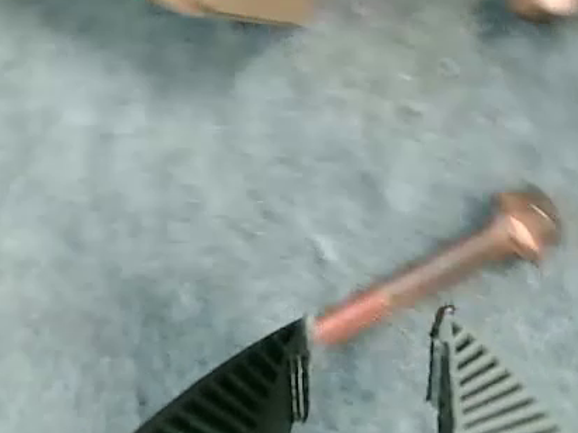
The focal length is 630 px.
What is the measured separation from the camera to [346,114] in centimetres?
17.1

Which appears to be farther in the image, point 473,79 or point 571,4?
point 473,79

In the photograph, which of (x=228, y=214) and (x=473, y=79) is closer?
(x=473, y=79)

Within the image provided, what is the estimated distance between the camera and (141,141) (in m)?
0.198

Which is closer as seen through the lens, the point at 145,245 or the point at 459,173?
the point at 459,173

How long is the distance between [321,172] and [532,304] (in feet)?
0.222

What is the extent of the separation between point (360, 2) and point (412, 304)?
0.082 m

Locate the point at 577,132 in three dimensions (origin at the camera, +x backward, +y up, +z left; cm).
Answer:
(-15.0, 2.0, -7.0)

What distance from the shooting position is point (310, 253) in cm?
18.5

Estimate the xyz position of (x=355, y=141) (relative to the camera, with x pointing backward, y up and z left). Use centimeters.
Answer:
(-17.2, 2.0, -1.8)

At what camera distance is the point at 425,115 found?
0.163 meters

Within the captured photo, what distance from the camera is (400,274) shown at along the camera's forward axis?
175 mm

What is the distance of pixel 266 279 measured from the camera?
0.192 meters

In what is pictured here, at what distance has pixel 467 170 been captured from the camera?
0.162 metres

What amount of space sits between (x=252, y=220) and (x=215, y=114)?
0.106ft

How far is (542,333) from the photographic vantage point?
164 millimetres

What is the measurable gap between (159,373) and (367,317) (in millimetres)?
79

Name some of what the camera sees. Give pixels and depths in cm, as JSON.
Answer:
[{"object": "copper bolt", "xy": [432, 270], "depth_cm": 17.1}]
